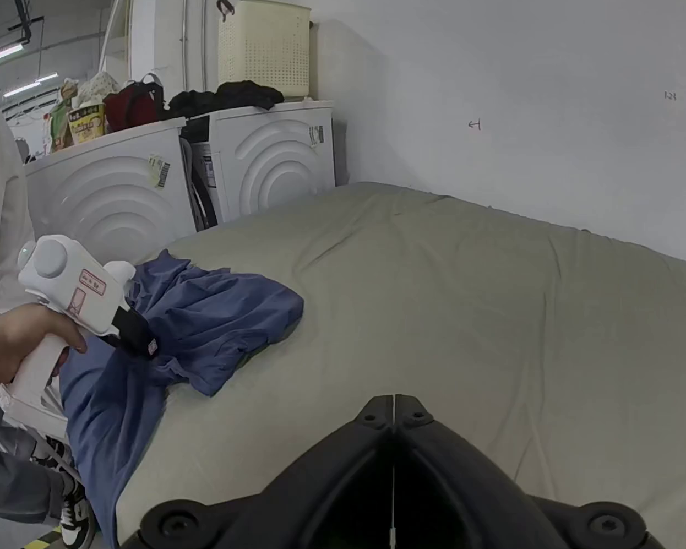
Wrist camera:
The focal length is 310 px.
Give me the range from the camera to the spot at (333, 91). Around 1358 mm
Depth comparison between the spot at (139, 387) and the spot at (371, 306): which is farther? The spot at (371, 306)
How far apart are the spot at (287, 227) and the spot at (333, 91) in real space, point to point? Around 928 mm
does the spot at (321, 75) sit further than 3000 mm away from the lens
(yes/no) No
